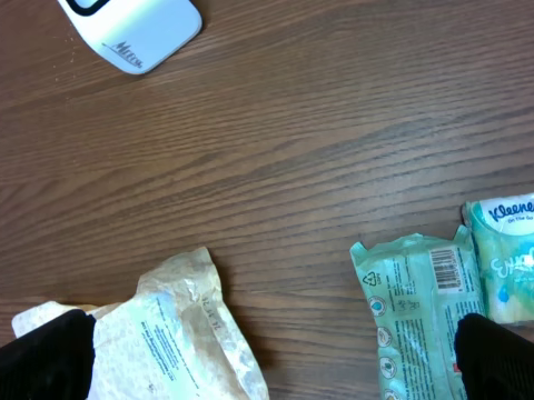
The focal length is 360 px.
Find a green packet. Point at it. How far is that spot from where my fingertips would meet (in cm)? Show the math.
Where the fingertips would meet: pixel (283, 330), depth ≈ 9.5 cm
Green packet: pixel (416, 271), depth ≈ 23.2 cm
Ahead = object depth - fingertip depth = 23.2 - 9.5 = 13.7 cm
Right of the fingertips ≈ 8.6 cm
Down from the fingertips ≈ 1.3 cm
Straight-line distance = √(ahead² + right² + down²) = √(13.7² + 8.6² + 1.3²) = 16.2 cm
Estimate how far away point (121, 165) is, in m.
0.343
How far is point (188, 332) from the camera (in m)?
0.255
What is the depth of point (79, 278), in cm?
34.9
